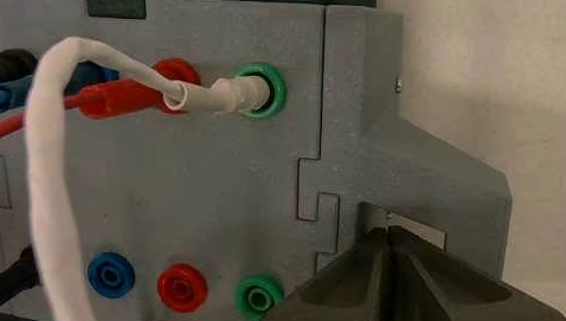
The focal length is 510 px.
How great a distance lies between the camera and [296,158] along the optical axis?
125 mm

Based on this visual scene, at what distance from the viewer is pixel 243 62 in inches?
4.85

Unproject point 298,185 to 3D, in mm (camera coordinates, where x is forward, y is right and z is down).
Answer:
(127, 4, 6)

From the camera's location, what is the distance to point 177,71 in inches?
4.97

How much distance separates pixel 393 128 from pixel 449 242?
0.112ft

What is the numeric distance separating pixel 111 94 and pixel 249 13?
3.6 cm

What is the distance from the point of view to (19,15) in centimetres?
14.0

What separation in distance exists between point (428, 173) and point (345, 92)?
0.027 m

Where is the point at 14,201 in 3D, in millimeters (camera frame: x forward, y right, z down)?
(159, -77, 12)

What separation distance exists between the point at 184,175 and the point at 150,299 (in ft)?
0.135

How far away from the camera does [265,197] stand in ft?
0.430

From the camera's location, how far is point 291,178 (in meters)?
0.127

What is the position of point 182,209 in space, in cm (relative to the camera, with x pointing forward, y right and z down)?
(14.0, -2.6, 1.3)

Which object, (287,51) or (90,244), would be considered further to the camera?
(90,244)

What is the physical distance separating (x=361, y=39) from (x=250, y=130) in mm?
36

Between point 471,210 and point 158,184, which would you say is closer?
point 471,210

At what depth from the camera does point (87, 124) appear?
0.468 ft

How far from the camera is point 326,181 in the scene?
12.4cm

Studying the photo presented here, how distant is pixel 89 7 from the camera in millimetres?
132

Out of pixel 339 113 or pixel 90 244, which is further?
pixel 90 244

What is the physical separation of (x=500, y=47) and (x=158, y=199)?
0.110 m
